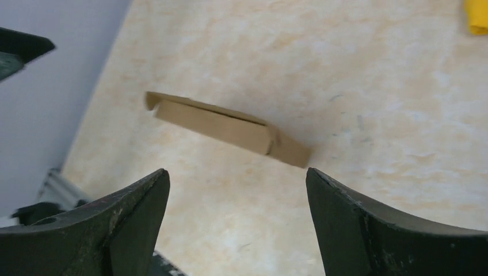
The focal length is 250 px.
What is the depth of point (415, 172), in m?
0.31
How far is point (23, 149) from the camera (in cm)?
67.4
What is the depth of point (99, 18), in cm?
73.7
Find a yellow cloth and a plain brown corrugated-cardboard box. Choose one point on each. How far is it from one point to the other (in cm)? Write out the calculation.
Yellow cloth: pixel (476, 26), depth: about 28.8 cm
Plain brown corrugated-cardboard box: pixel (226, 125), depth: about 29.9 cm
Gap across the image: about 31.4 cm
Depth gap = 29.9 - 28.8 = 1.1 cm
Distance = sqrt(gap across the image^2 + depth gap^2) = sqrt(31.4^2 + 1.1^2) = 31.4 cm
